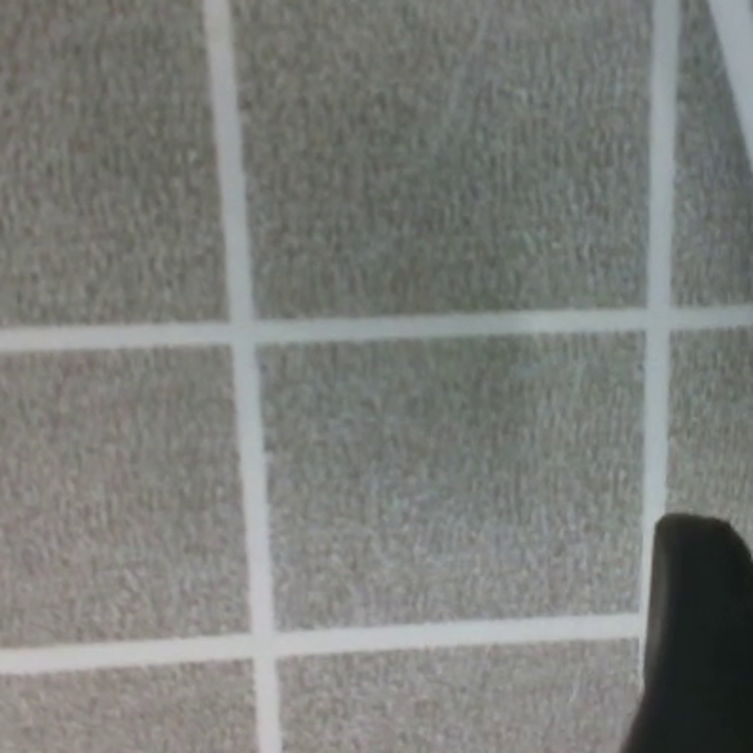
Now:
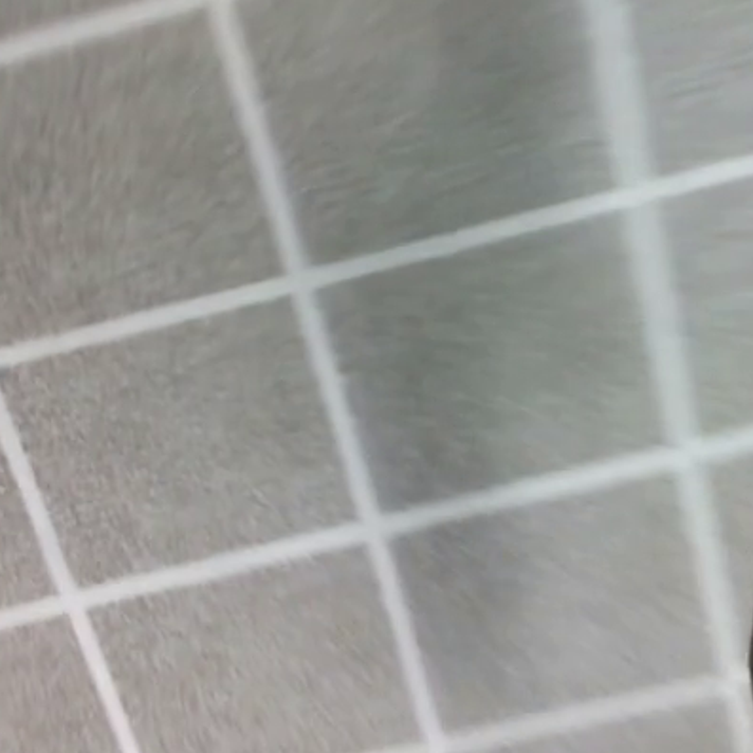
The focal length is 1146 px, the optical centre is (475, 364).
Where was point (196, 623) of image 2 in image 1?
[6, 715]
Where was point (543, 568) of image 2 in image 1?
[453, 724]
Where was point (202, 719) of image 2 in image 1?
out of view
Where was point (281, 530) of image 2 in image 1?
[145, 623]
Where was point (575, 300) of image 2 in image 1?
[571, 425]
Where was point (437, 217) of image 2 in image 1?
[435, 292]
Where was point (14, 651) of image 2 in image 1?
out of view
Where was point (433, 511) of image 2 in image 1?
[339, 634]
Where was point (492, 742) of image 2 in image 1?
out of view
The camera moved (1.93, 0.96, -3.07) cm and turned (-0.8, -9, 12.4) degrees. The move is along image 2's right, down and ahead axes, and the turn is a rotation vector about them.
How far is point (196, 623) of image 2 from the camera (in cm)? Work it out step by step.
Same point in image 1: (6, 715)
Lens distortion: small
With the camera's turn undone = (6, 715) rotated by (0.8, 9, -12.4) degrees = (284, 752)
Disparity in y = 752 − 623 = 129 px
Pixels from centre = 752 − 364 = 388 px
Depth = (focal length × move down − pixels from centre × move ahead) / disparity = (1146 × 0.96 − 388 × (-3.07)) / 129 = (1100.16 − (-1191.16)) / 129 = 2291.32 / 129 = 17.8 cm
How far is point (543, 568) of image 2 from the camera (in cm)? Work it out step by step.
Same point in image 1: (453, 724)
Lens distortion: small
With the camera's turn undone = (453, 724) rotated by (0.8, 9, -12.4) degrees = (710, 688)
Disparity in x = 710 − 543 = 167 px
Pixels from centre = 710 − 475 = 235 px
Depth = (focal length × move right − pixels from centre × move ahead) / disparity = (1146 × 1.93 − 235 × (-3.07)) / 167 = (2211.78 − (-721.45)) / 167 = 2933.23 / 167 = 17.6 cm
